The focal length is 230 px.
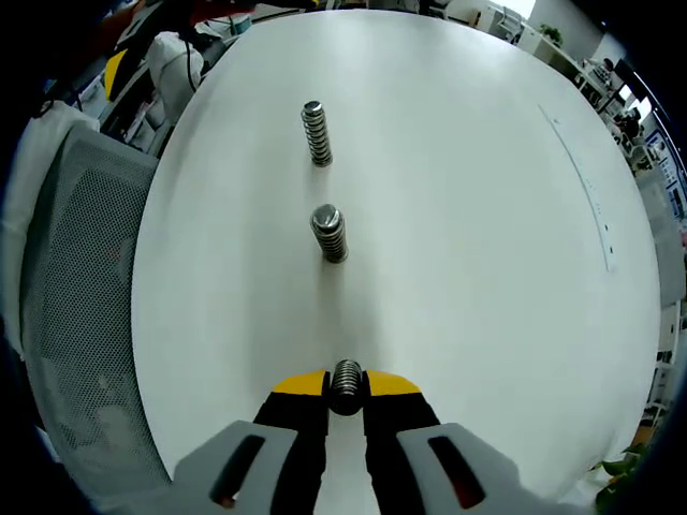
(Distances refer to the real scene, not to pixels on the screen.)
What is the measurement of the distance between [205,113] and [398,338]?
0.33 m

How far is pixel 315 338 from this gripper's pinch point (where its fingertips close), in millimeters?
34

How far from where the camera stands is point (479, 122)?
184 millimetres

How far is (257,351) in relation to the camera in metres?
0.14

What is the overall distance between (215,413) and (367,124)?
11.17 inches

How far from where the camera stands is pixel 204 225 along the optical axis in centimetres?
16.3

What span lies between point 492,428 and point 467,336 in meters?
0.09

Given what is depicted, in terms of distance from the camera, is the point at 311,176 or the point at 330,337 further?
the point at 311,176

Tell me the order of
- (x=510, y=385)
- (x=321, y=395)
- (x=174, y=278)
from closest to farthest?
(x=321, y=395), (x=510, y=385), (x=174, y=278)

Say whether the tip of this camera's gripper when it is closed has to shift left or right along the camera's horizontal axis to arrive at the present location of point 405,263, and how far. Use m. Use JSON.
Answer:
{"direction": "right", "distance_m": 0.036}

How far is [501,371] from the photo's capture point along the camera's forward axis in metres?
0.13

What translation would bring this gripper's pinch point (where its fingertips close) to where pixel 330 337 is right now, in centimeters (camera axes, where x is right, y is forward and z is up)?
(-1.5, 1.8, 1.5)

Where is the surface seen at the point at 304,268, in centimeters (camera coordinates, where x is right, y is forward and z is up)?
(-3.0, 15.4, -0.2)

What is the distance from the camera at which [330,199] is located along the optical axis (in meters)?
0.17

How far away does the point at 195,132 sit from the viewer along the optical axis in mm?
191

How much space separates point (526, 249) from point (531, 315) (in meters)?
0.06

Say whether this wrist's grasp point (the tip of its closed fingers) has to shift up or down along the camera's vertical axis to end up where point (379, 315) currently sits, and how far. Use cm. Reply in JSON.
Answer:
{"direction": "up", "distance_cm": 2.9}

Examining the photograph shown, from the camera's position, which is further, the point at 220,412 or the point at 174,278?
the point at 174,278

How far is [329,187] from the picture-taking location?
16.7 centimetres

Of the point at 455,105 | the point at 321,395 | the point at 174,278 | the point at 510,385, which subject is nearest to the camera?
the point at 321,395

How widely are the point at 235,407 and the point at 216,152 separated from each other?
0.762 feet

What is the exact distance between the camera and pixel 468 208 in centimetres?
16.1

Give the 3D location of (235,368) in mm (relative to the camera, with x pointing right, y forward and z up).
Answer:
(-82, 139, -75)

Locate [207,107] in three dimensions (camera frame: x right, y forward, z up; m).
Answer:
(-0.185, 0.202, 0.211)

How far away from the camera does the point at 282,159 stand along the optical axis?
0.17 m

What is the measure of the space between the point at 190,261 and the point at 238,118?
164 mm

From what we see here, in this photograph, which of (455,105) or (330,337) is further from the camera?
(455,105)
